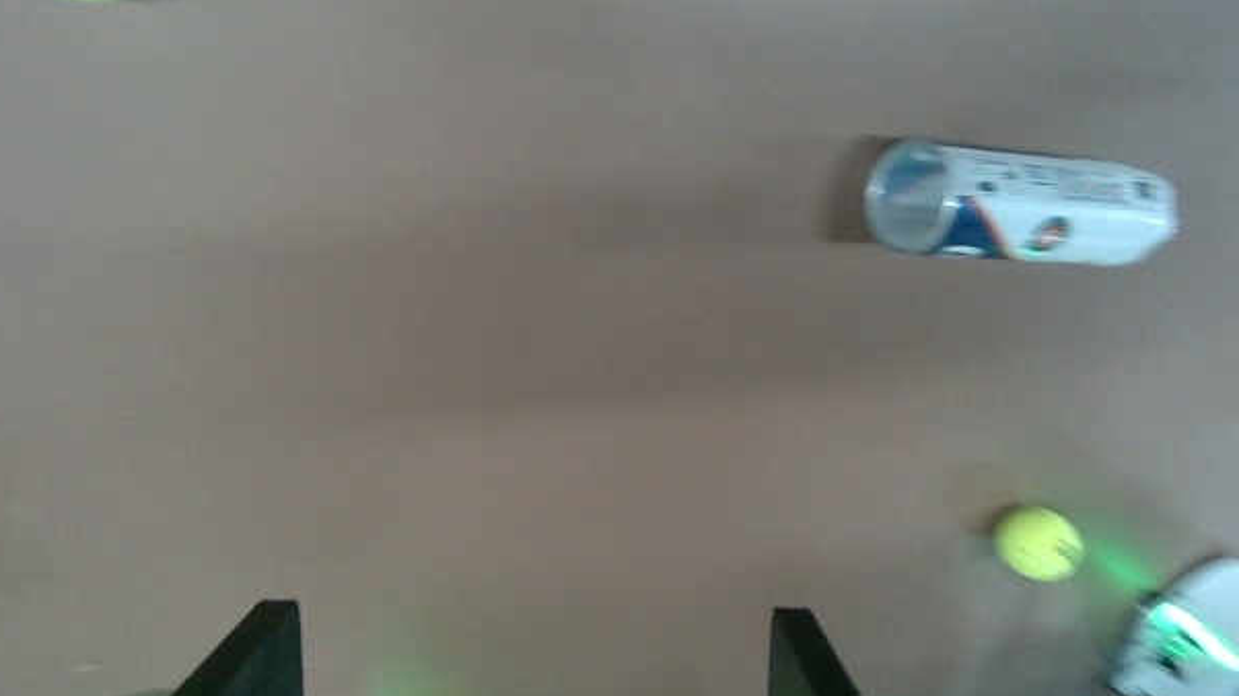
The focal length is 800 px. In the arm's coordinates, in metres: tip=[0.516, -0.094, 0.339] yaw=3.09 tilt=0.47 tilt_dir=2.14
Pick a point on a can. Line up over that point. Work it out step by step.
Can: pixel (939, 198)
Where the gripper would land: (396, 203)
Gap right in the picture ≈ 0.325 m
Gap up in the picture ≈ -0.012 m
Picture right, in the arm's axes = (cos(yaw), sin(yaw)) = (cos(3.09), sin(3.09)) = (-0.999, 0.052)
Picture up, in the arm's axes = (-sin(yaw), cos(yaw)) = (-0.052, -0.999)
Move = gap right * picture right + gap up * picture up = 0.325 * (-0.999, 0.052) + (-0.012) * (-0.052, -0.999) = (-0.324, 0.029) m
Goal = tip + move = (0.516, -0.094) + (-0.324, 0.029) = (0.192, -0.065) m
Distance to move = sqrt((-0.324)^2 + 0.029^2) = 0.325 m
Lined up before moving (within 0.02 m)? 0.325 >= 0.02, so no
